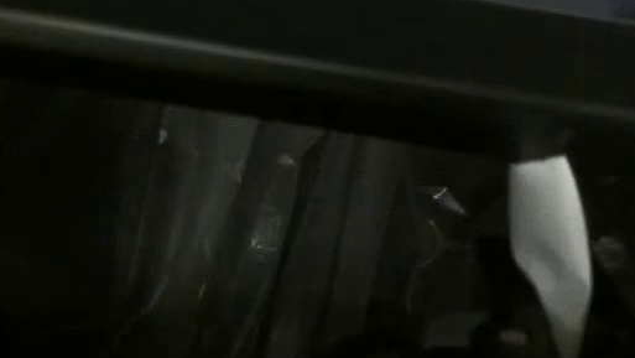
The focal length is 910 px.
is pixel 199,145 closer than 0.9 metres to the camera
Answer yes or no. Yes.
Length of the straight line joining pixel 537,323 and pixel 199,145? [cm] approx 31.5 centimetres
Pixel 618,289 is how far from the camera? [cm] It's about 14.4 centimetres away.
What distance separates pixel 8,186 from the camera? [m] I'd say 0.280 metres.
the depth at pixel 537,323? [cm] Estimated at 13.5 centimetres.
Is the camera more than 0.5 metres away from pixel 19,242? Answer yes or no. No.
